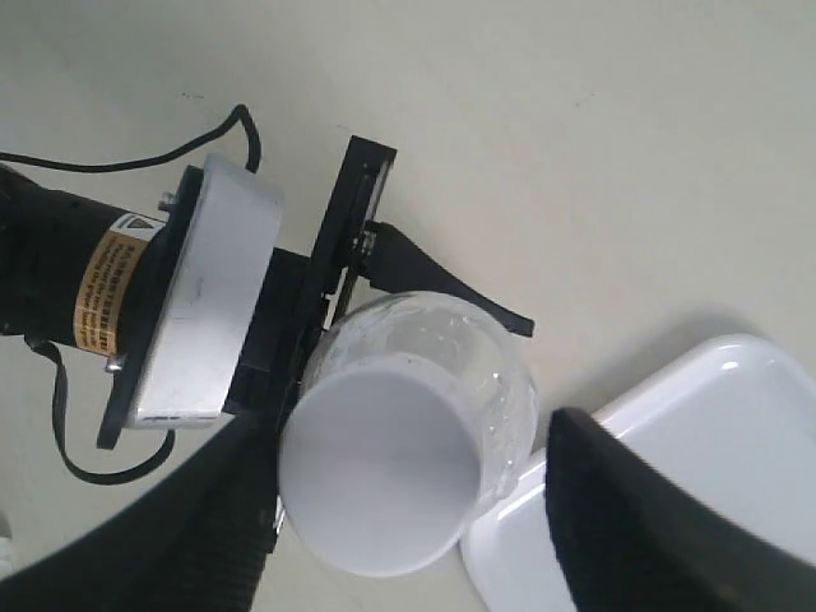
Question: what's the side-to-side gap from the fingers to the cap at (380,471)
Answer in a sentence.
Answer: The left-right offset of the cap at (380,471) with respect to the end effector is 0.2 inches left.

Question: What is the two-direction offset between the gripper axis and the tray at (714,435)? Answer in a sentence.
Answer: In the gripper's frame, pointing the fingers straight at the tray at (714,435) calls for a shift of 6.2 inches right and 4.5 inches down.

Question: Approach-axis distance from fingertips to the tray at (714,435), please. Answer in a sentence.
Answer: In the gripper's forward direction, the gap from the tips to the tray at (714,435) measures 6.8 inches.

